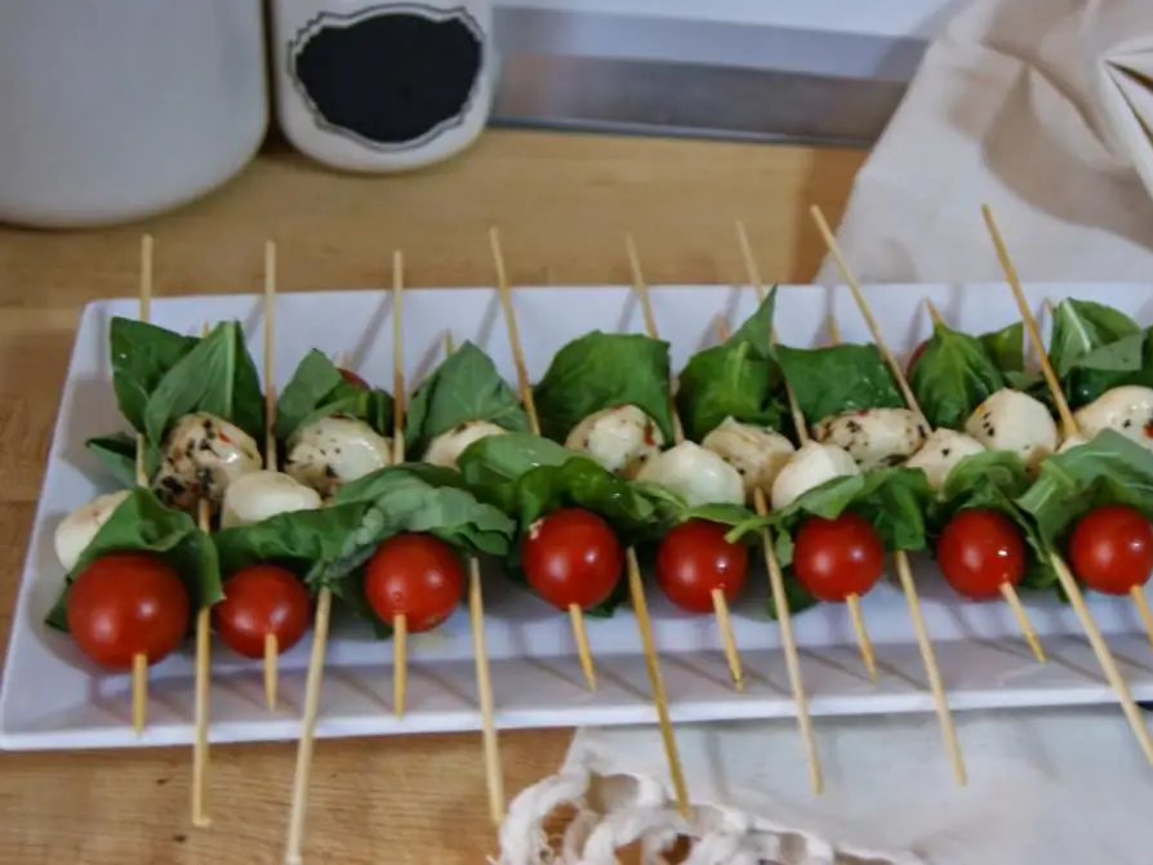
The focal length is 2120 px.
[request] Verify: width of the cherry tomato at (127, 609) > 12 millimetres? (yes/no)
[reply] Yes
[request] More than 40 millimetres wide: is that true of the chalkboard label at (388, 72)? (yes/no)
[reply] Yes
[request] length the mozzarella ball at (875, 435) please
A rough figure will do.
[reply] close to 30 millimetres
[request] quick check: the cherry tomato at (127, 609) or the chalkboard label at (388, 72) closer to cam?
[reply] The cherry tomato, I think.
